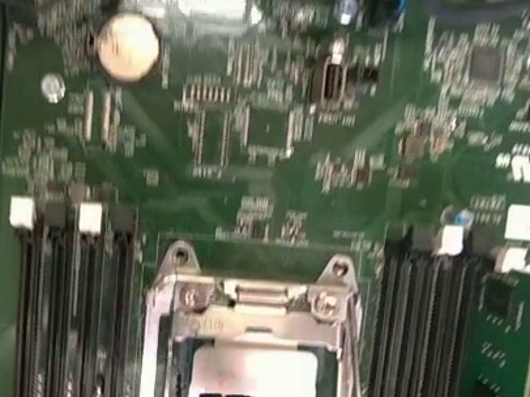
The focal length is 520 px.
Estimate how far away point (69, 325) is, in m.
0.177
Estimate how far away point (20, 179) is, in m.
0.173
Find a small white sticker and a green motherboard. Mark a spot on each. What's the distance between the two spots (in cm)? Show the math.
Small white sticker: pixel (524, 225), depth: about 18.7 cm
Green motherboard: pixel (300, 126), depth: about 17.8 cm
Difference in the image plane: about 9.0 cm
Depth difference = 18.7 - 17.8 = 0.9 cm
Total distance = sqrt(difference in the image plane^2 + depth difference^2) = sqrt(9.0^2 + 0.9^2) = 9.0 cm
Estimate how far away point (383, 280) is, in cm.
18.4
